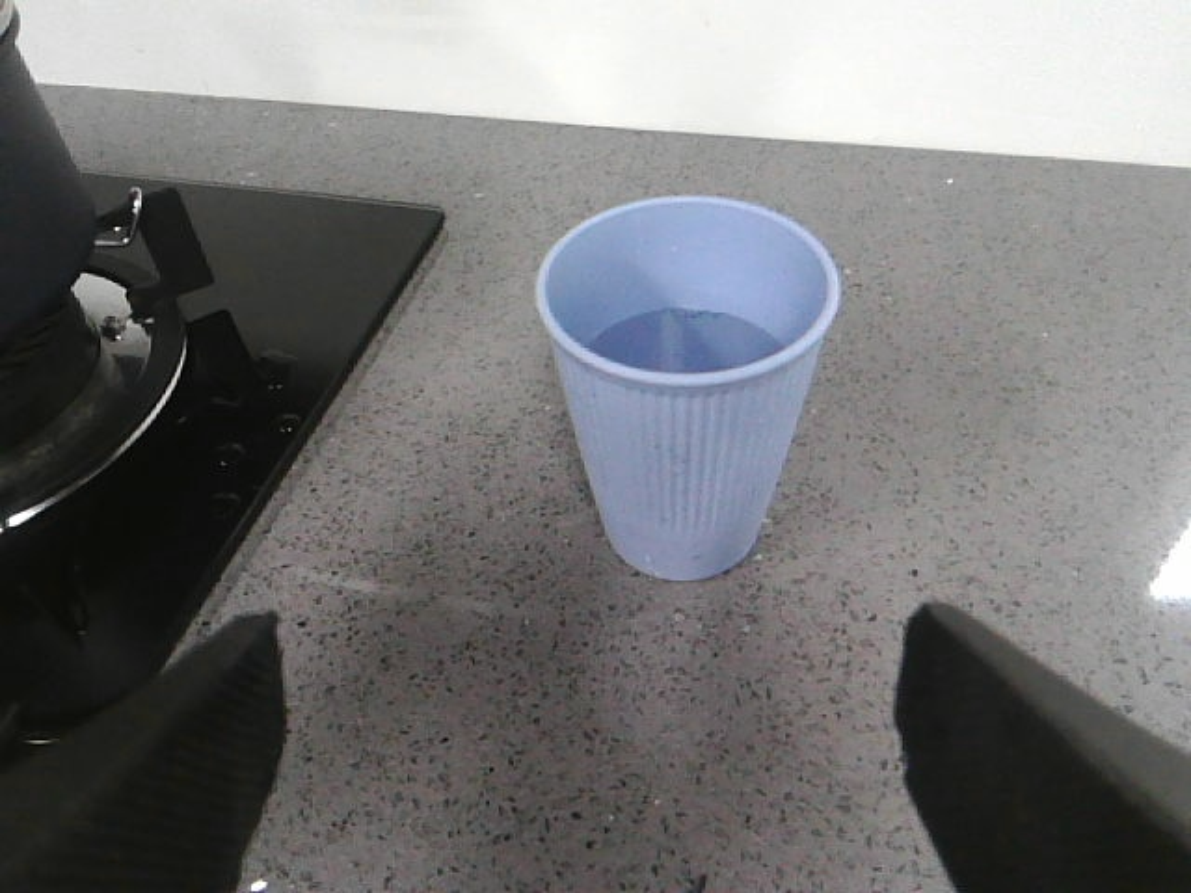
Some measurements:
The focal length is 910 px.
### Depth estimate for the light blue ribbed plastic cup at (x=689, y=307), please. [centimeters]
28.5cm or so.

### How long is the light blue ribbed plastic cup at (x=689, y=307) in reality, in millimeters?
Roughly 113mm at its longest.

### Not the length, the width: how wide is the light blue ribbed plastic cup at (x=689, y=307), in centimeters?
I'd say 7.3cm.

